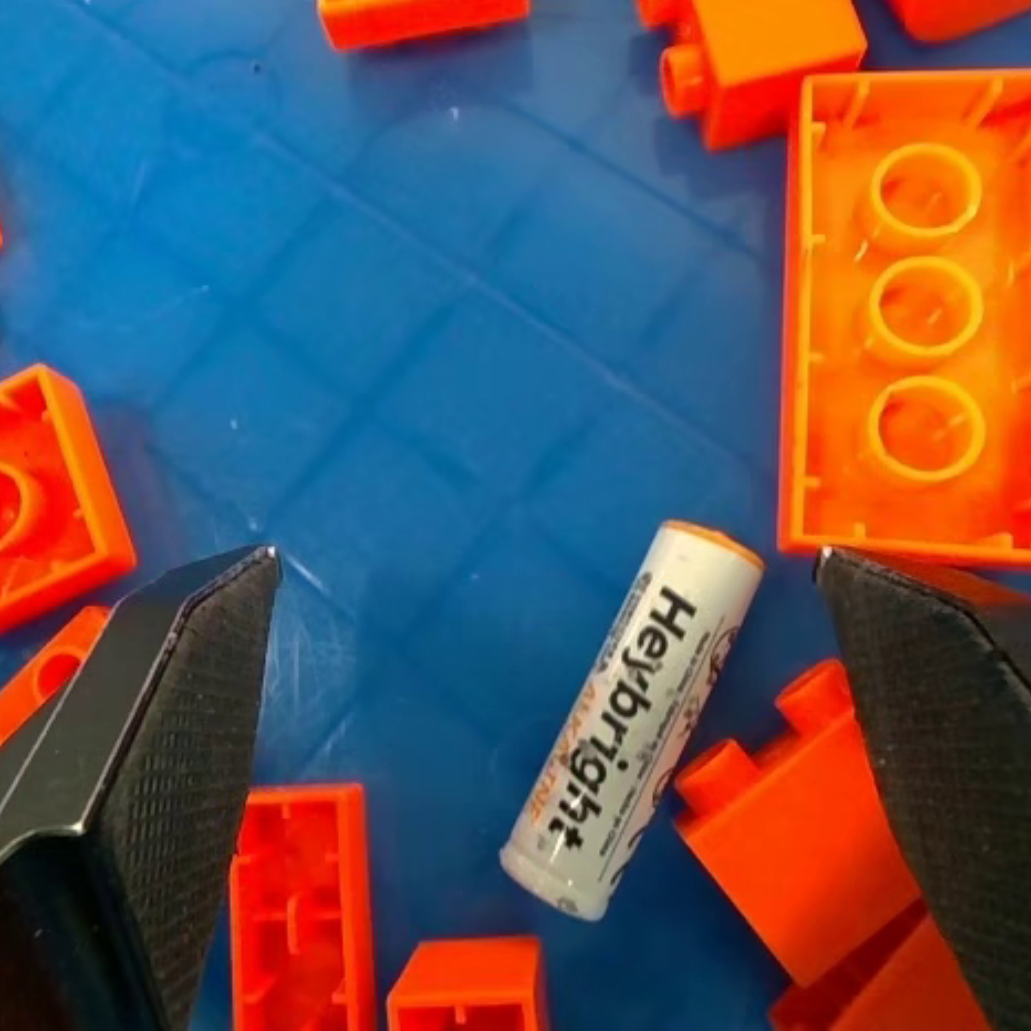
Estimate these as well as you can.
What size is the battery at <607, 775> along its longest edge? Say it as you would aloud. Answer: Five centimetres.
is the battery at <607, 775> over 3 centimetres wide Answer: No.
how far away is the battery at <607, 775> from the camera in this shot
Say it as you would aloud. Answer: Eleven centimetres.
